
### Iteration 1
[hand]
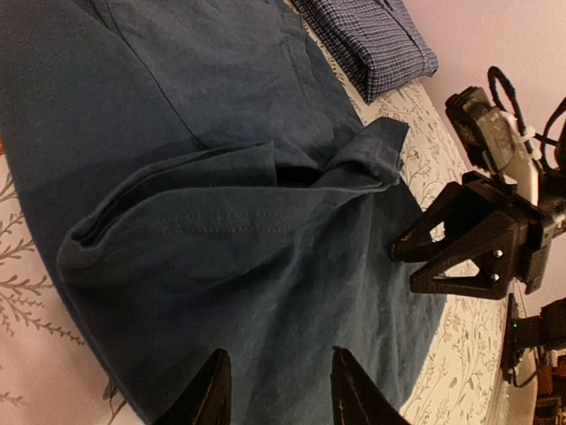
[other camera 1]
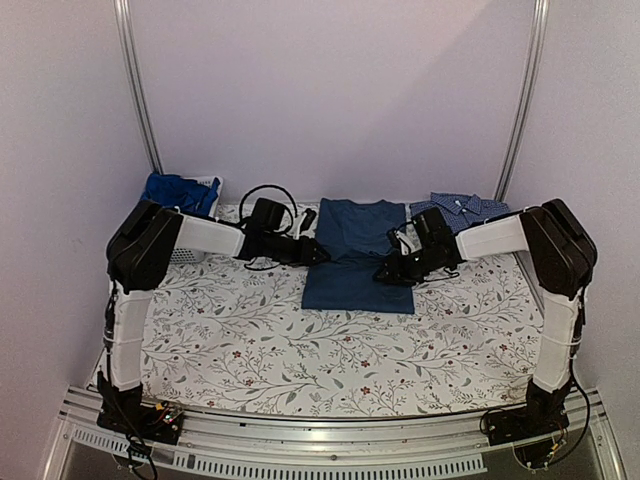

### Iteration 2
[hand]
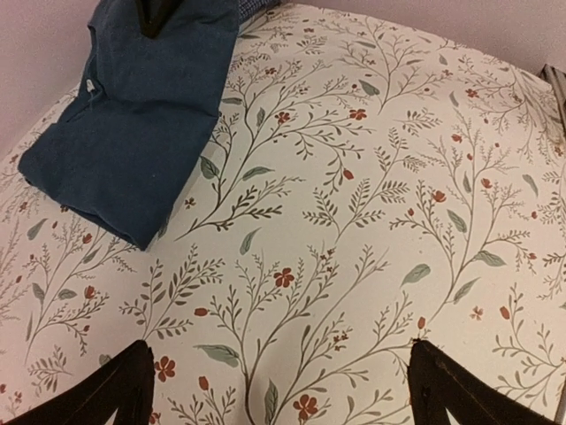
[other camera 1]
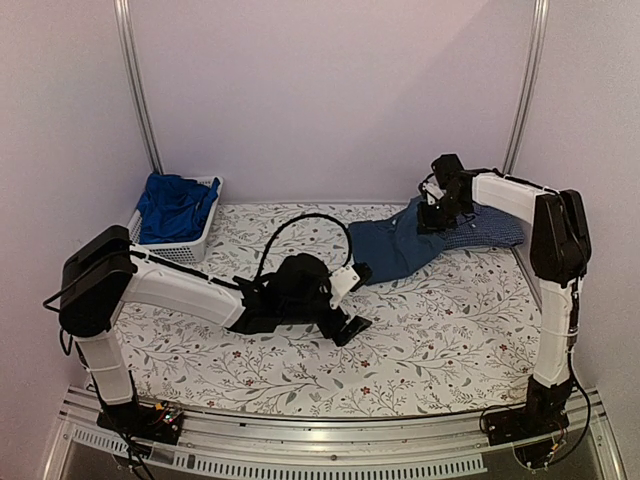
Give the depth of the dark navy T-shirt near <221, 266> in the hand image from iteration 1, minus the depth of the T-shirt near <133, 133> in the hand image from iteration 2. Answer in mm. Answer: -140
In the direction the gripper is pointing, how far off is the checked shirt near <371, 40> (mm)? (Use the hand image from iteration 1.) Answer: 285
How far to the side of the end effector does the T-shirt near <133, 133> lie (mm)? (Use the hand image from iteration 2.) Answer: left 146
